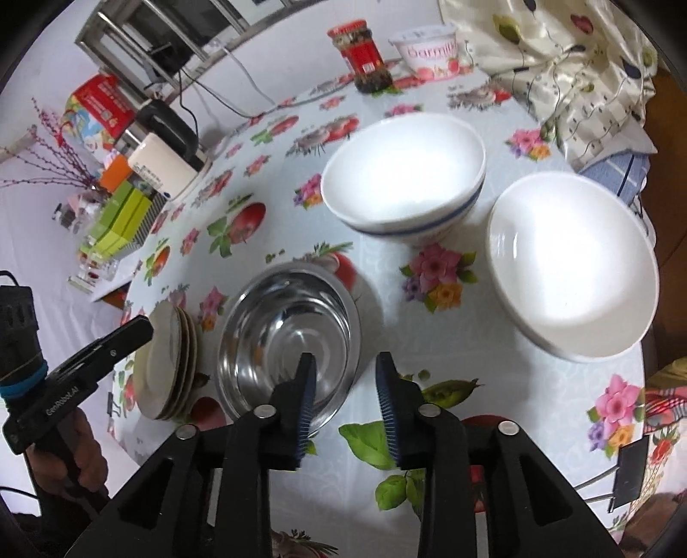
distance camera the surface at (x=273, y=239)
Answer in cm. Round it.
That's 28 cm.
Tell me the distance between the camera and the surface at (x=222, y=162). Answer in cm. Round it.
It's 49 cm away.
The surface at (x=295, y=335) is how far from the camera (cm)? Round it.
Roughly 22 cm from the viewpoint.
